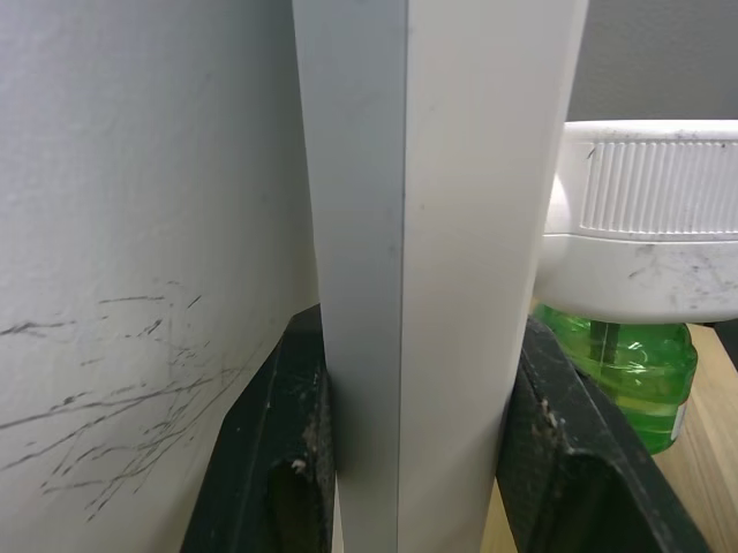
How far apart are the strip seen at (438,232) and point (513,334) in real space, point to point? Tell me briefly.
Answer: About 1.9 cm apart.
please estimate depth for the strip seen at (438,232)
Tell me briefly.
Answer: It's roughly 5.4 cm from the lens.
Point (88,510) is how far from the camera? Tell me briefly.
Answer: Roughly 7.7 cm.
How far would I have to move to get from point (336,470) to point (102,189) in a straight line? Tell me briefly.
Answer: That's roughly 5.7 cm.
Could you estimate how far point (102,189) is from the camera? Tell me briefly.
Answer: 6.6 cm, roughly.
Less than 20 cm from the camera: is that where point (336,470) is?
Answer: yes
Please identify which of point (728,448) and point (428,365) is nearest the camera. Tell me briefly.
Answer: Pretty sure it's point (428,365).
